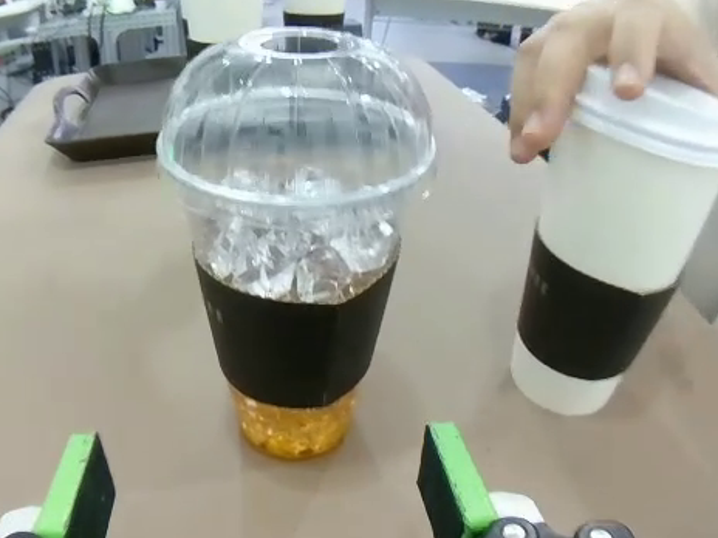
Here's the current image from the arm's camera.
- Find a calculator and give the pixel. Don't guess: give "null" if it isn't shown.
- null
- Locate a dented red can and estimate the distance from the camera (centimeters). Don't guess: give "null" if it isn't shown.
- null
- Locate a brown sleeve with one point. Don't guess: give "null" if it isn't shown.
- (591, 313)
